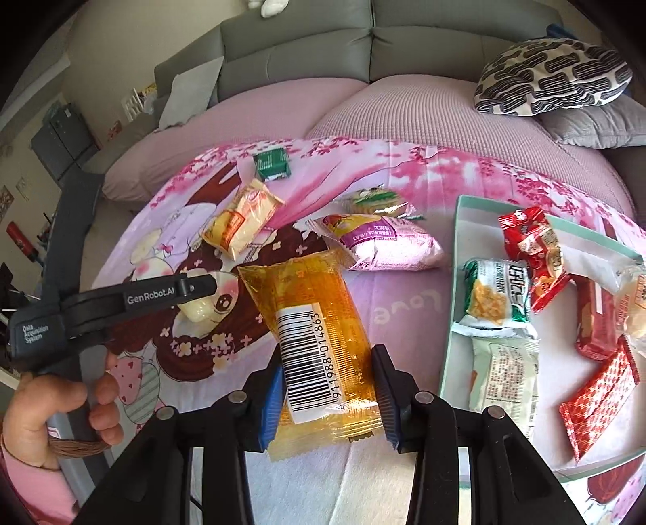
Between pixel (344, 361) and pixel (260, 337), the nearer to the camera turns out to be pixel (344, 361).
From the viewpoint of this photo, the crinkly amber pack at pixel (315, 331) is 10.8 cm away.
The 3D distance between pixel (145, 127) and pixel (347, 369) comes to 203.4 cm.
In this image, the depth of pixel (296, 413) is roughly 9.6 cm.
